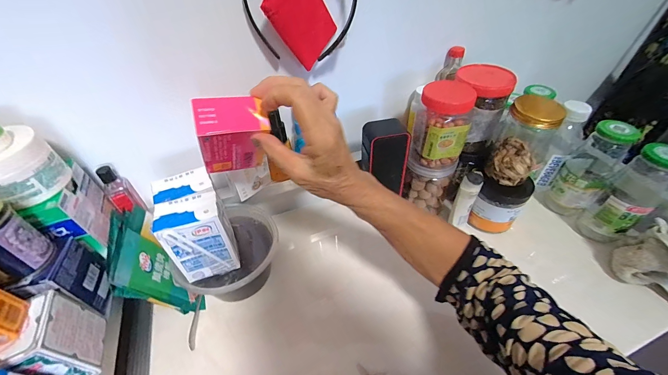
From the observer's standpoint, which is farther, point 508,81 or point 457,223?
point 457,223

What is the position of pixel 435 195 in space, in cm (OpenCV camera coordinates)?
(16.9, 1.3, 48.0)

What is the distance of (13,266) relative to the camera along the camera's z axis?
0.25 meters

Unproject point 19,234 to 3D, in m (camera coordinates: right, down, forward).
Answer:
(-0.278, 0.042, 0.253)

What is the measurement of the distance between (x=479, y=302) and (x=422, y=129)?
0.24 m

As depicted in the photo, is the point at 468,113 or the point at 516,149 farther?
the point at 516,149

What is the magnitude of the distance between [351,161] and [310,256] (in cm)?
25.2

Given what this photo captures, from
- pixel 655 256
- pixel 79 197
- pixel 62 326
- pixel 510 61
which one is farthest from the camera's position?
pixel 510 61

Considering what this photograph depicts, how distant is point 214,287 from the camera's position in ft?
1.21

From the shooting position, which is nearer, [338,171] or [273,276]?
[338,171]

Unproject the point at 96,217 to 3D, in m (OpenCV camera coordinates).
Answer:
(-0.283, 0.035, 0.342)

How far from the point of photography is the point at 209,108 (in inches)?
9.62

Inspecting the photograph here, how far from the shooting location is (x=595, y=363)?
0.665 ft

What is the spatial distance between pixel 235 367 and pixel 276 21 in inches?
16.40

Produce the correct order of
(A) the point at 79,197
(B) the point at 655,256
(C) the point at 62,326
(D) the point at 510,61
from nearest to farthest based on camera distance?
(C) the point at 62,326, (A) the point at 79,197, (B) the point at 655,256, (D) the point at 510,61

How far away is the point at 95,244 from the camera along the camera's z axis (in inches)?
12.90

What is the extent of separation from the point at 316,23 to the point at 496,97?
26.8 centimetres

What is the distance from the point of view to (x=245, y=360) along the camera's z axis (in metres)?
0.37

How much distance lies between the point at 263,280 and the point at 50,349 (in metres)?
0.24

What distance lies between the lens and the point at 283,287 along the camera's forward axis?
437 millimetres

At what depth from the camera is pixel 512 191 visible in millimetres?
446

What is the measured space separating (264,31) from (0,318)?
14.33 inches

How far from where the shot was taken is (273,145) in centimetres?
25.7
